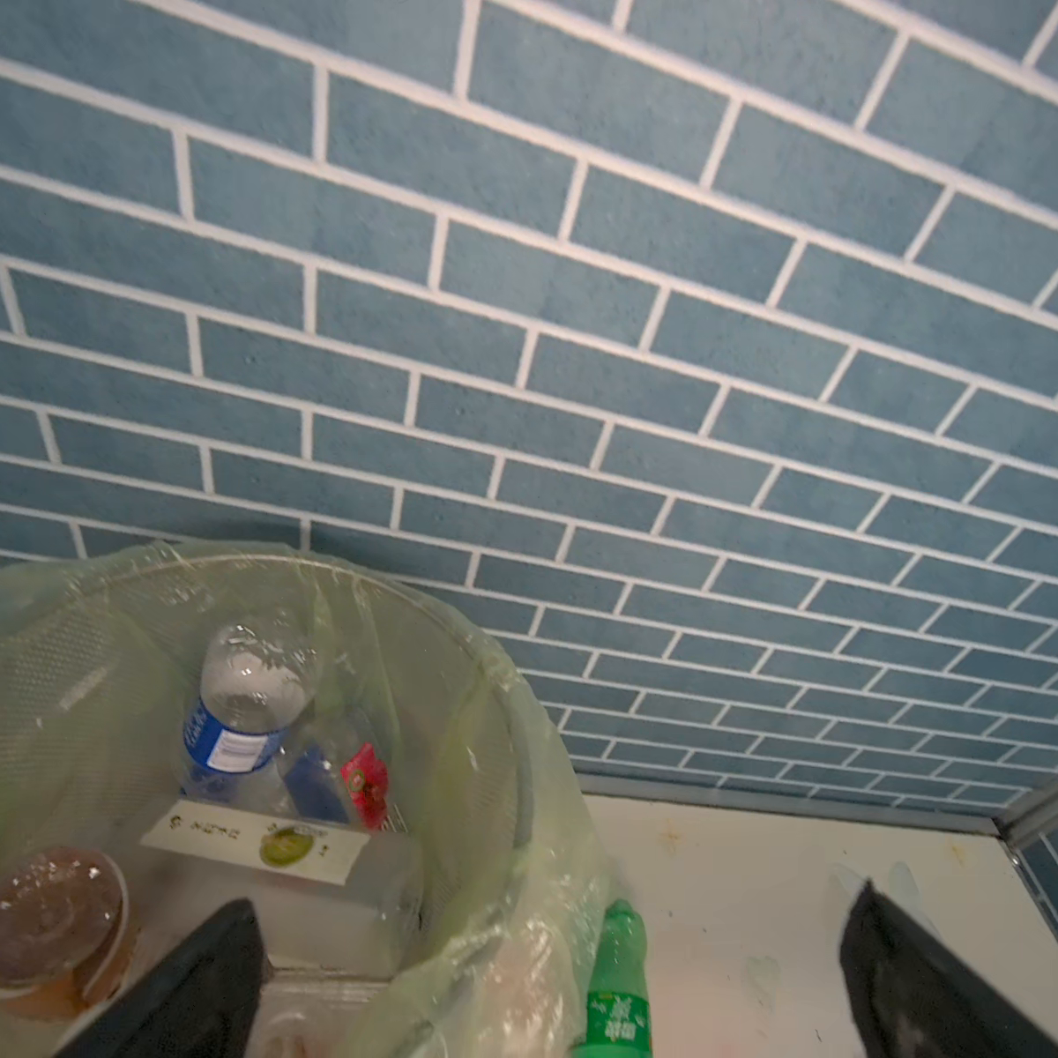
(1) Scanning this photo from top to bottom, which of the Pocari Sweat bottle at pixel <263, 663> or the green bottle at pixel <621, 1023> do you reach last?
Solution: the green bottle
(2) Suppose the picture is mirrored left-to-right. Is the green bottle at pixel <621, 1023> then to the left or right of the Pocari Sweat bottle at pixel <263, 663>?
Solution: left
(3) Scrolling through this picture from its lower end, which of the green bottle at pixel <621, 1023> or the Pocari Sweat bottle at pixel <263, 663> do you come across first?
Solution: the green bottle
